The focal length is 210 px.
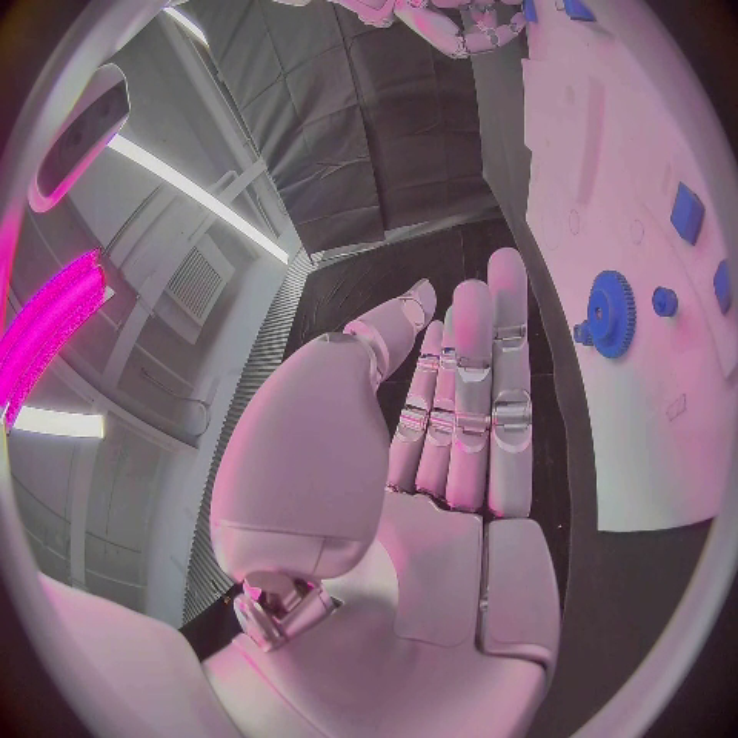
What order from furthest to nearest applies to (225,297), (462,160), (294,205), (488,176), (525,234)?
1. (225,297)
2. (294,205)
3. (462,160)
4. (488,176)
5. (525,234)

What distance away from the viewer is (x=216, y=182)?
1410 mm

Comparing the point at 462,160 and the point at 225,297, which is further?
the point at 225,297

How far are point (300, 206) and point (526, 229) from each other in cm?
129.7

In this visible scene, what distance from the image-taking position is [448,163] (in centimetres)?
87.9

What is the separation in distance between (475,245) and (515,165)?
2.414 feet

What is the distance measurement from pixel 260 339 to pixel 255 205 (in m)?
1.67

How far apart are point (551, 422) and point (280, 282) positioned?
1936mm

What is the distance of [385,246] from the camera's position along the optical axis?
3.861 feet

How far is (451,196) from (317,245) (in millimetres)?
901

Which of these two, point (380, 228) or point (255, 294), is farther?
point (255, 294)

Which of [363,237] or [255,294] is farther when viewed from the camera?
[255,294]

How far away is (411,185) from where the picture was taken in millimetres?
996

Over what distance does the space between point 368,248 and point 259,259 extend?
1.63m

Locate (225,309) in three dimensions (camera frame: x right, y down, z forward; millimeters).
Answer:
(-1489, -495, 1739)

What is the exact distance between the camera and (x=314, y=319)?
1.16m

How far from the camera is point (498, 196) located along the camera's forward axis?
407 millimetres

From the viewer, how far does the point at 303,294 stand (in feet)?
4.34

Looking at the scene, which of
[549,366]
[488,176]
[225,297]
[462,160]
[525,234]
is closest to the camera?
[525,234]

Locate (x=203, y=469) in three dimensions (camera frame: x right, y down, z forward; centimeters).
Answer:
(-118.1, 55.2, 109.5)

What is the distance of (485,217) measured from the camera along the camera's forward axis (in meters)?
0.97

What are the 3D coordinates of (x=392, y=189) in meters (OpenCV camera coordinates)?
(0.115, -0.844, 1.027)

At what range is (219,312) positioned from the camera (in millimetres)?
1706
